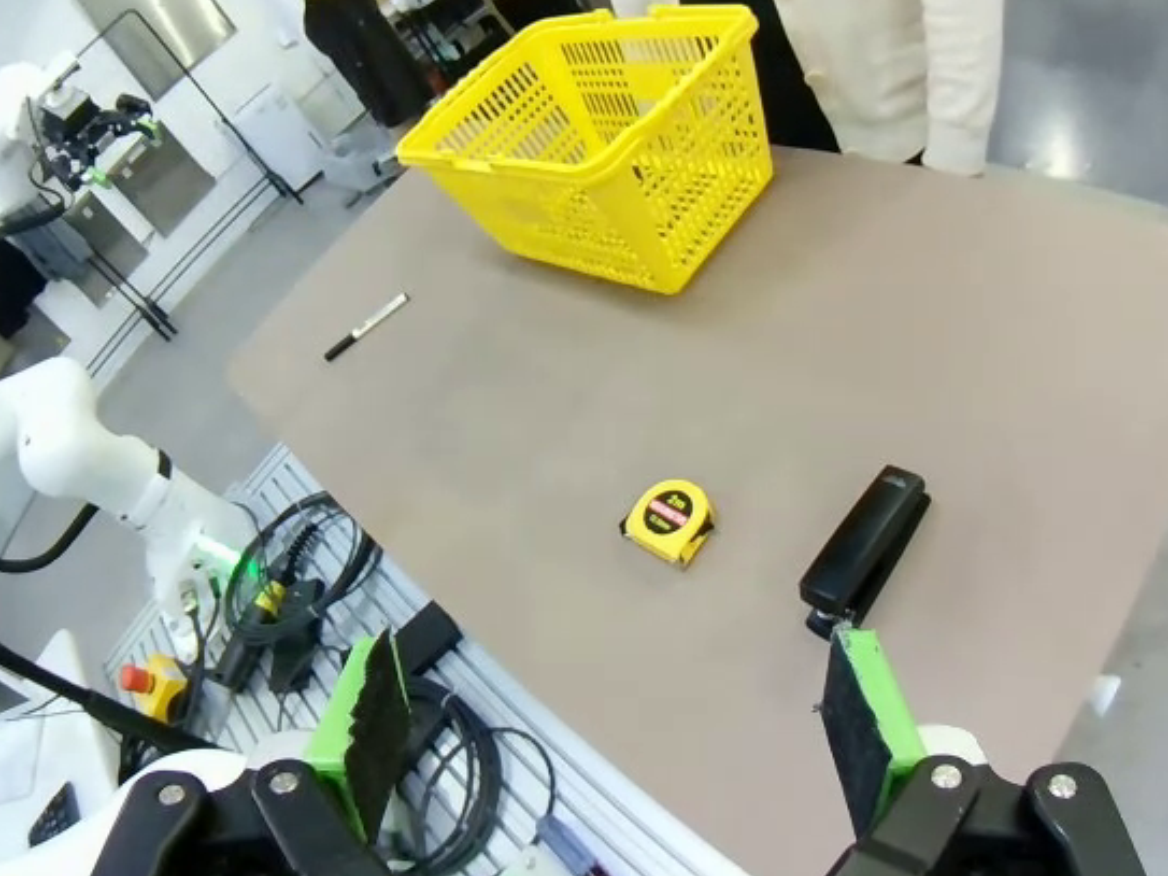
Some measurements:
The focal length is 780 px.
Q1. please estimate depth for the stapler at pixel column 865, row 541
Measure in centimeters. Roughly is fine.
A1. 46

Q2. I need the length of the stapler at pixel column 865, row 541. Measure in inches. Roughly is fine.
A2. 5

